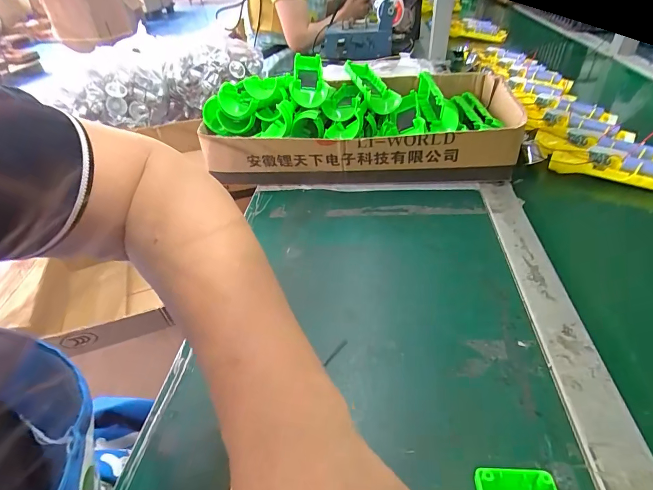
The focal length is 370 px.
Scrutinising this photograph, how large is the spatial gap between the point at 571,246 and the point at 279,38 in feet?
4.175

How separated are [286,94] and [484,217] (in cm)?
30.3

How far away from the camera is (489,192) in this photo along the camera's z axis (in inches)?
18.34

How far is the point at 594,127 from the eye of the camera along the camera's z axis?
1.827 feet

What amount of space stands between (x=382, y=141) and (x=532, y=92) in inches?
16.61

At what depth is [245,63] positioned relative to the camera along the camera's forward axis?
1.109 m

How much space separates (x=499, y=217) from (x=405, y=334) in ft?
0.685

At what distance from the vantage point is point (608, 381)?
26.5 cm

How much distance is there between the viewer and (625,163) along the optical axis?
0.463 m

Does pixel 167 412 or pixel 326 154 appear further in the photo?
pixel 326 154

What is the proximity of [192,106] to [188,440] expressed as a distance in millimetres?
1002

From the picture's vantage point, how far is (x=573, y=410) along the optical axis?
0.826 ft

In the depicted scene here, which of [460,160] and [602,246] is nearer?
[460,160]

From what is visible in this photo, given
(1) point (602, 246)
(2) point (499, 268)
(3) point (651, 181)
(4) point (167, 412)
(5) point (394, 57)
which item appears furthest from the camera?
(5) point (394, 57)

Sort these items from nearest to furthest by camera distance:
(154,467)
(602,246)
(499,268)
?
(154,467) < (499,268) < (602,246)

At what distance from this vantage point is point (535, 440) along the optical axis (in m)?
0.237

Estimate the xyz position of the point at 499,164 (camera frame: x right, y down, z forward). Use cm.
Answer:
(21.6, -10.1, 45.7)

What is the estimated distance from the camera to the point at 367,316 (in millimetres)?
331

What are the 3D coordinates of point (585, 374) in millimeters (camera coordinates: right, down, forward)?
(191, 95, 269)

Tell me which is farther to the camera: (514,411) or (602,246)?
(602,246)

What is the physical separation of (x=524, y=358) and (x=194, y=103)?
103.6cm

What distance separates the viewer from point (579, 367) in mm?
274

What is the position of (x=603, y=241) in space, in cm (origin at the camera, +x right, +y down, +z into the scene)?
(38.4, -0.5, 50.7)
